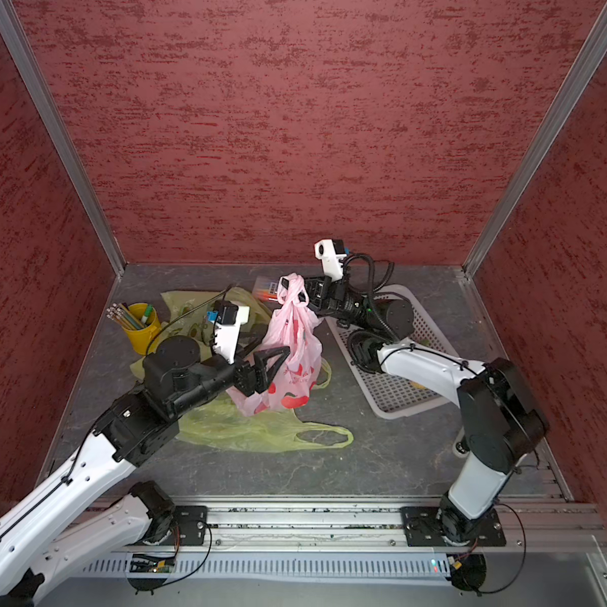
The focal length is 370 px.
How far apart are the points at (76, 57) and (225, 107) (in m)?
0.33
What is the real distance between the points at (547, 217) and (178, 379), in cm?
97.2
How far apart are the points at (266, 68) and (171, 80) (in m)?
0.21
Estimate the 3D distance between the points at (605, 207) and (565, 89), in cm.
29.2
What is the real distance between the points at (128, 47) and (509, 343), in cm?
122.5
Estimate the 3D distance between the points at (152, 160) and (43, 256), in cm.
36.1
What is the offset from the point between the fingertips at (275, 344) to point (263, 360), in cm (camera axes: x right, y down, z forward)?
-1.7, 1.5, -8.6
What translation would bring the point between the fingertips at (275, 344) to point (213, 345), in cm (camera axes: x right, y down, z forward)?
-9.2, -0.9, -9.2
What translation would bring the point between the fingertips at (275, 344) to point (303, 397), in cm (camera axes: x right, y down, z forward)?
5.4, 11.4, 7.5
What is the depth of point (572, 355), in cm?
83.6
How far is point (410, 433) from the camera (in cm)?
88.5
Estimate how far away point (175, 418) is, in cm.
49.8
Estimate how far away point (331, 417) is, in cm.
90.8
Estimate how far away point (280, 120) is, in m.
0.88
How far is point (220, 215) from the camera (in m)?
1.11
